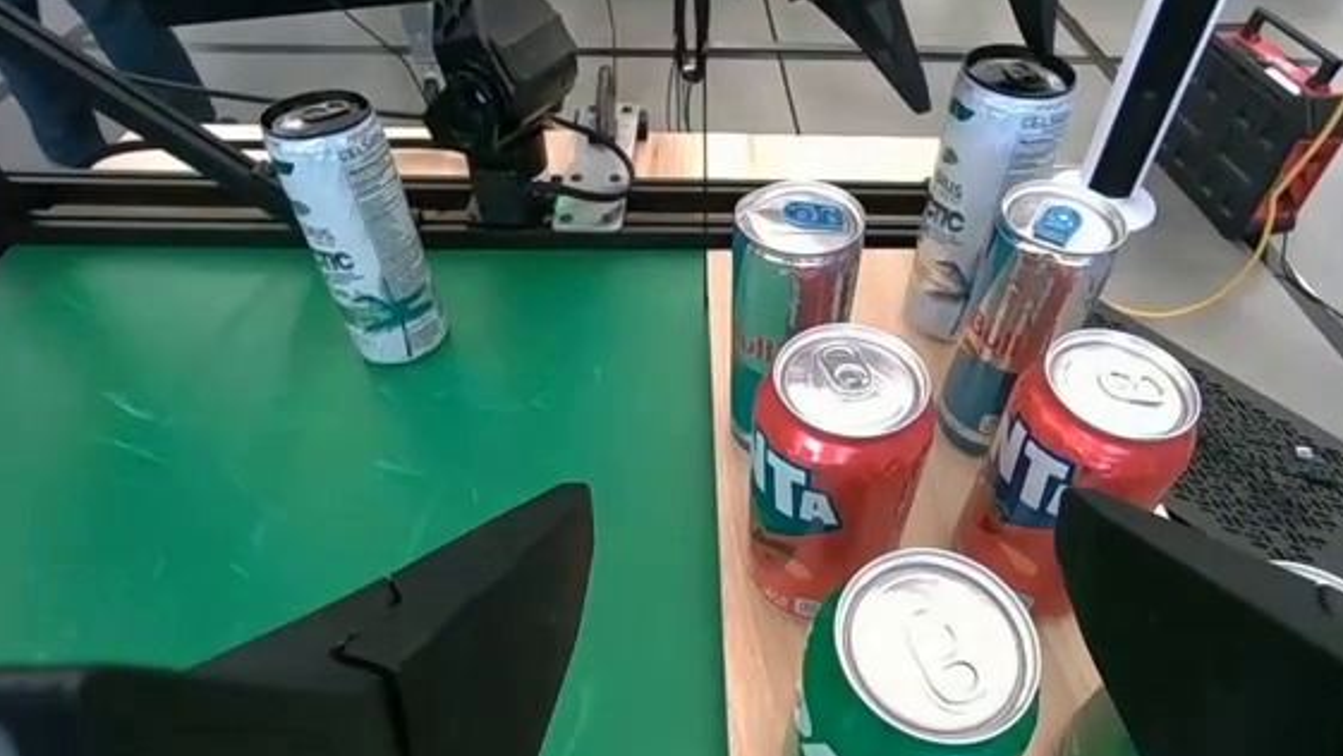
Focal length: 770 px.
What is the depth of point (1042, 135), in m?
0.362
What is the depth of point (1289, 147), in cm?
188.2
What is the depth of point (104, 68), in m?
0.477
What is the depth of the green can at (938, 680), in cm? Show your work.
Physical span ≈ 6.2 cm
Opposite edges: (803, 680), (1042, 680)
Span in pixels = 1042 - 803 = 239 px
Depth = focal length * physical span / span in pixels = 770 * 6.2 / 239 = 20.0 cm
